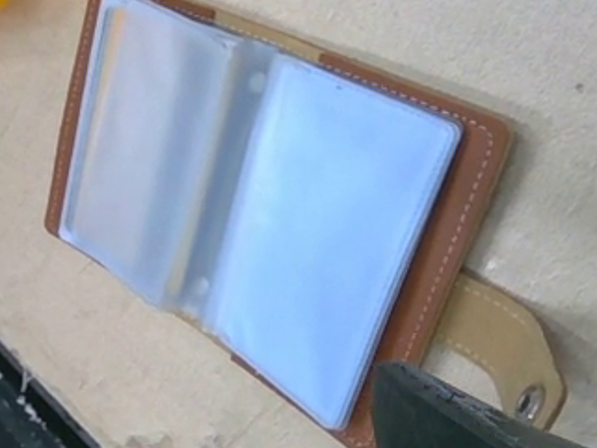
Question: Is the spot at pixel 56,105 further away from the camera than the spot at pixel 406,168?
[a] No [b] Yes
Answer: [b] Yes

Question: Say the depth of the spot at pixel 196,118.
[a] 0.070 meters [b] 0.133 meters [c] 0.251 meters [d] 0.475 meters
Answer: [c] 0.251 meters

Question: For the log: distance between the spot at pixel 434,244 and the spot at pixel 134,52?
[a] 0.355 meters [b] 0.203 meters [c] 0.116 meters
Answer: [c] 0.116 meters

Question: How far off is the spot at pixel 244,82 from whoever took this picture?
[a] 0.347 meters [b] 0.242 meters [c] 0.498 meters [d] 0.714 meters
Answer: [b] 0.242 meters

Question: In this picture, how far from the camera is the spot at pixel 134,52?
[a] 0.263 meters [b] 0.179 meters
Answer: [a] 0.263 meters

